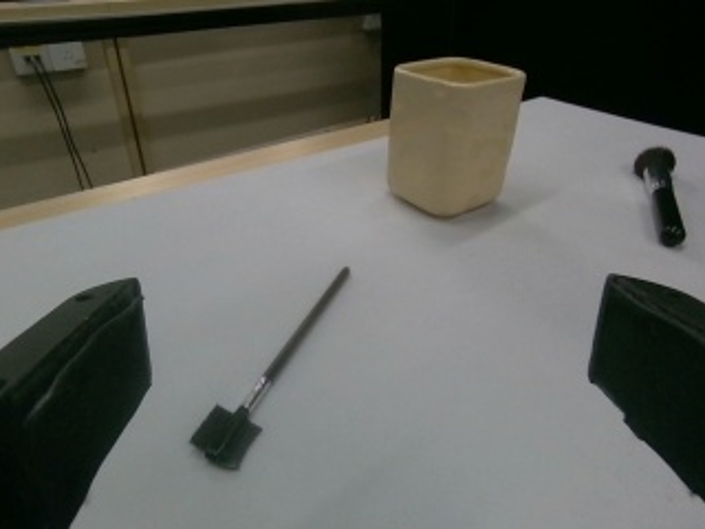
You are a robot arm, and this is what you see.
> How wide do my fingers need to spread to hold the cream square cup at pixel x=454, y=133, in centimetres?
9.8
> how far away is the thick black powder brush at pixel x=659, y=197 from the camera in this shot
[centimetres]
39.7
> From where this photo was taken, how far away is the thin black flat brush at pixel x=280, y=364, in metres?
0.258
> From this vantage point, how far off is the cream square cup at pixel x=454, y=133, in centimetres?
34.8
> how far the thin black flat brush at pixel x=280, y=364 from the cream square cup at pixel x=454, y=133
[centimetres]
21.2
